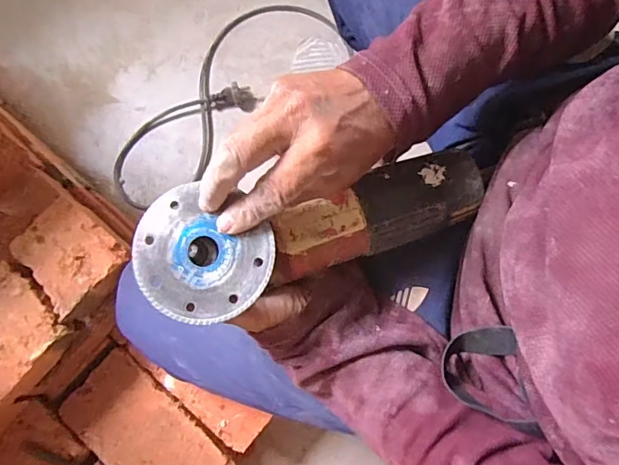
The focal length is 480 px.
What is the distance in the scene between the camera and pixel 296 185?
10.92 inches

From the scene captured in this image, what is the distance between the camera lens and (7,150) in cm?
52.1

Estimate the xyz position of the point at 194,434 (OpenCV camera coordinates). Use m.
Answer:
(-0.134, 0.235, 0.559)

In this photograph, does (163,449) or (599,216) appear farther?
(163,449)

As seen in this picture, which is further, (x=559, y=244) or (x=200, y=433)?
(x=200, y=433)

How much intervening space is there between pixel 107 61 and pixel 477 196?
0.620 m

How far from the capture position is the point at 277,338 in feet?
1.141

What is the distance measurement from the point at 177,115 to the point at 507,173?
52.1cm

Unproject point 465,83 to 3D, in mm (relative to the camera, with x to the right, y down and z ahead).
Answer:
(103, -98, 317)

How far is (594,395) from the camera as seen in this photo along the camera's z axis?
213 millimetres

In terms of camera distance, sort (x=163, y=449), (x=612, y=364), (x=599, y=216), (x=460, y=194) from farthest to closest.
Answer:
(x=163, y=449), (x=460, y=194), (x=599, y=216), (x=612, y=364)

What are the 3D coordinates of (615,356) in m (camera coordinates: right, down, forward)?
(0.133, 0.054, 0.209)

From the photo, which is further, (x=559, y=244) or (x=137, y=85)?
(x=137, y=85)

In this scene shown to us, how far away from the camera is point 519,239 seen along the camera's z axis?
28.9cm

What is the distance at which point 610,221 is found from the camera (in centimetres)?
23.8

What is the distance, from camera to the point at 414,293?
1.277 ft

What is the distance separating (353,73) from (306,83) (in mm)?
33

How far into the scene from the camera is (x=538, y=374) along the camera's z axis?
26.5 cm

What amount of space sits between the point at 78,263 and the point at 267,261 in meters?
0.278

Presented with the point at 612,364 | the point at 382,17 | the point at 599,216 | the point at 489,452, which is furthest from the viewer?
the point at 382,17

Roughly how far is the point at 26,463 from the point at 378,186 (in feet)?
1.679

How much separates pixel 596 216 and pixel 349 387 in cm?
20.1

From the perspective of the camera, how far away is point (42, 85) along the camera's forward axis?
73.4 centimetres
